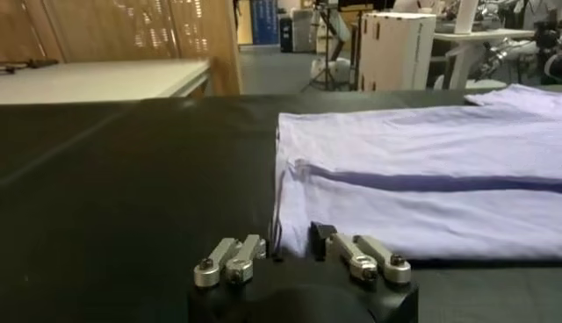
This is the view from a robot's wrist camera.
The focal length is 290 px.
- distance point (x=230, y=46) and point (x=366, y=193)
In cm, please. Number only.
= 90.1
- How far does point (x=366, y=193) lie from the point of view of this shot? In cm, please. Number only.
= 26.4
- the depth at point (x=335, y=142)? In cm, please. Number only.
= 37.0
- Less than 60cm from the camera: is that where point (x=65, y=53) is? (Y/N)
= N
- Check if point (x=230, y=46) is closer to camera than point (x=121, y=221). (Y/N)
= N
- Of point (x=374, y=62) and point (x=306, y=201), which lies nearer to the camera?
= point (x=306, y=201)
